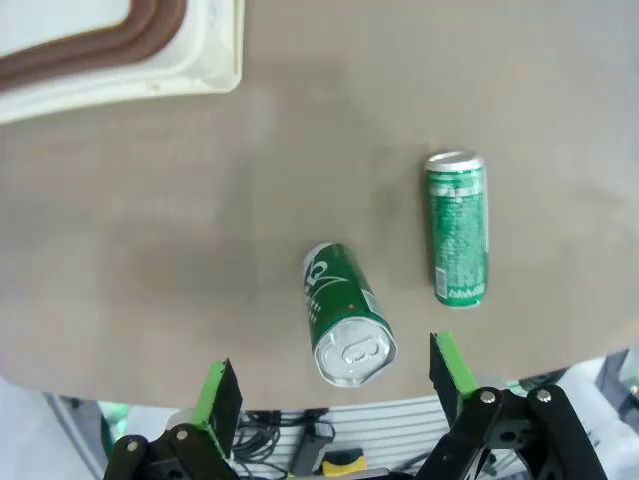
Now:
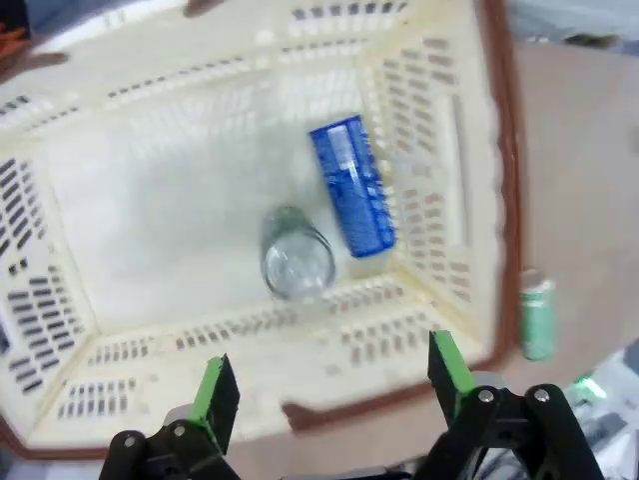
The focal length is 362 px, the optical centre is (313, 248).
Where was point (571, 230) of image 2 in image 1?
[557, 152]
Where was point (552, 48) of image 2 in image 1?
out of view
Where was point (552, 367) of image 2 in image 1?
[502, 355]
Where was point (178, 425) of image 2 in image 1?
on the gripper
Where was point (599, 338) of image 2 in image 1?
[575, 342]
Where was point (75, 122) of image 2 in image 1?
out of view
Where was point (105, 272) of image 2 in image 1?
out of view
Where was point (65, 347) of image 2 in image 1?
out of view
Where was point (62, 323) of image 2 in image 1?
out of view
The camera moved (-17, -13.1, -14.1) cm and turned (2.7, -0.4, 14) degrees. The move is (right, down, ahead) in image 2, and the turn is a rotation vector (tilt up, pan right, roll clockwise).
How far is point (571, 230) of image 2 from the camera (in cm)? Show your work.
Match in image 1: (557, 152)
Lens distortion: too large to triangulate
Estimated depth ≈ 48.8 cm
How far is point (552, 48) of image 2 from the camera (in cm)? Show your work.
Match in image 1: out of view, so can't triangulate
Estimated depth ≈ 39.4 cm
